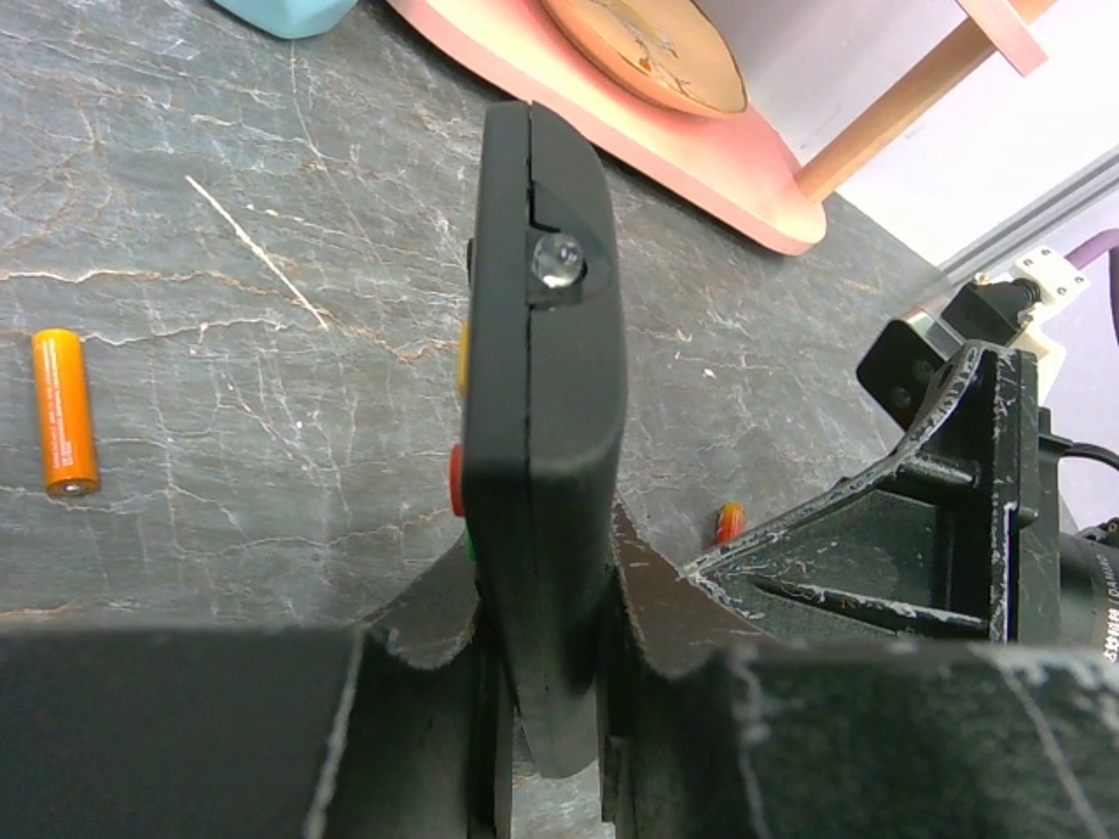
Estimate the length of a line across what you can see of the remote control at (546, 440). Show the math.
Real size ≈ 1.4 cm
Endpoints: (461, 437), (620, 443)
Size in the image = √((620 - 461)² + (443 - 437)²) = 159 px
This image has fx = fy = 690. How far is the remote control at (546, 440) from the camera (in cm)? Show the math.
Depth = focal length · real size / size in the image = 690 · 1.4 / 159 = 6.1 cm
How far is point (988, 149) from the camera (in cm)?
70.8
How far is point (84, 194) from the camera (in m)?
0.205
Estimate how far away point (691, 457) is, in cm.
32.3
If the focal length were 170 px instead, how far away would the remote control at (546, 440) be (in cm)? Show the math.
Depth = focal length · real size / size in the image = 170 · 1.4 / 159 = 1.5 cm
